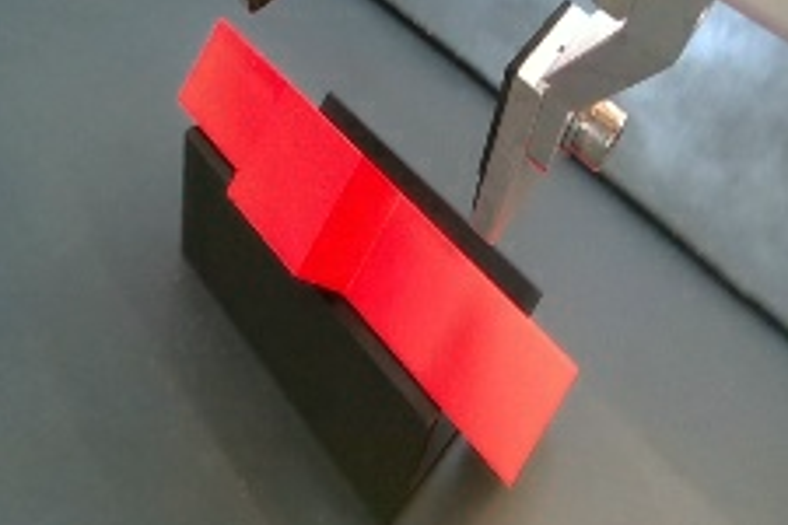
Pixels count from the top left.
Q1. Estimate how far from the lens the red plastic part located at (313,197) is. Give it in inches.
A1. Approx. 5.7 inches.

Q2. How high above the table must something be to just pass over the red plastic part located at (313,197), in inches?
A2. Approx. 3.6 inches.

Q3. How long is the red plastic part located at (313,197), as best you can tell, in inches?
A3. Approx. 6.1 inches.

